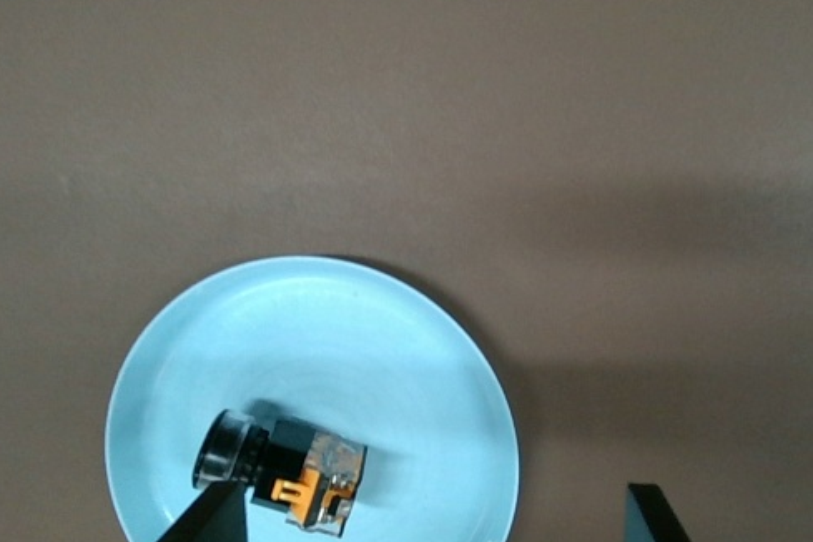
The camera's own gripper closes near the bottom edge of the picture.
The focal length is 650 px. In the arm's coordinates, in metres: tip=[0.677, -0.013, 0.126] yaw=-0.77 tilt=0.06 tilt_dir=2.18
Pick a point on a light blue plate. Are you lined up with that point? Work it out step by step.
Light blue plate: at (328, 341)
Going straight down, the gripper lands at: (468, 394)
Gap right in the image ≈ -0.063 m
Gap up in the image ≈ 0.023 m
Image right, in the arm's axes = (cos(yaw), sin(yaw)) = (cos(-0.77), sin(-0.77)) = (0.718, -0.696)
Image up, in the arm's axes = (-sin(yaw), cos(yaw)) = (0.696, 0.718)
Move = gap right × image right + gap up × image up = -0.063 × (0.718, -0.696) + 0.023 × (0.696, 0.718) = (-0.029, 0.060) m
Target = tip + move = (0.677, -0.013) + (-0.029, 0.060) = (0.648, 0.047) m
Distance to move = √((-0.029)² + 0.060²) = 0.067 m
Lined up (within 0.02 m)? 0.067 ≥ 0.02, so no
